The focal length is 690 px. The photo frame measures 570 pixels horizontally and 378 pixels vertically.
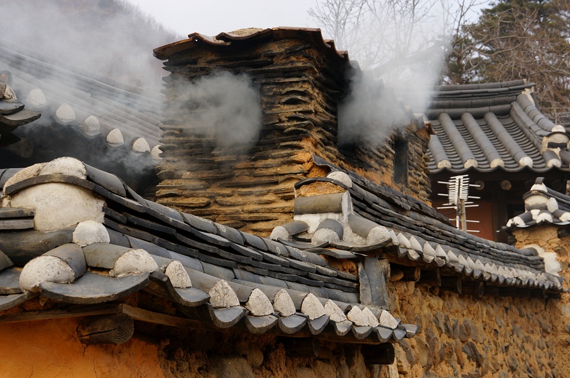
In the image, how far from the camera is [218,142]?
6940 millimetres

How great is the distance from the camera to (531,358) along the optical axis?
9.38 metres

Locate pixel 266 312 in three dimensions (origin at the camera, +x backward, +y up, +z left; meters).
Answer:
(-3.29, -0.59, 0.09)

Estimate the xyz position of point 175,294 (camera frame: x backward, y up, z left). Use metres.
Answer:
(-2.59, -0.40, 0.41)

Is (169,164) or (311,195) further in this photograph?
(169,164)

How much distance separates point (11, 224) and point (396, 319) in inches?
117

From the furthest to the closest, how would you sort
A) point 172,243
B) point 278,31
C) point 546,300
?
point 546,300, point 278,31, point 172,243

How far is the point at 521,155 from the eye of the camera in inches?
523

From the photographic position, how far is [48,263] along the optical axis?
2311 millimetres

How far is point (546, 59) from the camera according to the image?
70.8ft

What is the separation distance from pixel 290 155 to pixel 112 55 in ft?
36.1

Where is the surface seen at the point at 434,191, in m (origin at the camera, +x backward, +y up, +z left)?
(-14.20, -0.06, -3.09)

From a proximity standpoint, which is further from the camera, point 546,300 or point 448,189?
point 448,189

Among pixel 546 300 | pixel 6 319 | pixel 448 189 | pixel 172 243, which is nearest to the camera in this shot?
pixel 6 319

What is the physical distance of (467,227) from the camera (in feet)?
46.9

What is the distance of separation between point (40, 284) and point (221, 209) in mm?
4421

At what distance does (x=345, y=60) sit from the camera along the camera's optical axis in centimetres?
711

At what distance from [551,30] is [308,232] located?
19.8 m

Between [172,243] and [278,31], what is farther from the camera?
[278,31]

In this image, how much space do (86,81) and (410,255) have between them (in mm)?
6251

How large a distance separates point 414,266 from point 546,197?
5.72 metres

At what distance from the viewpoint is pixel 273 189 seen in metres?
6.45

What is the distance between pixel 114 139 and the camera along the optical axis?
7.24m
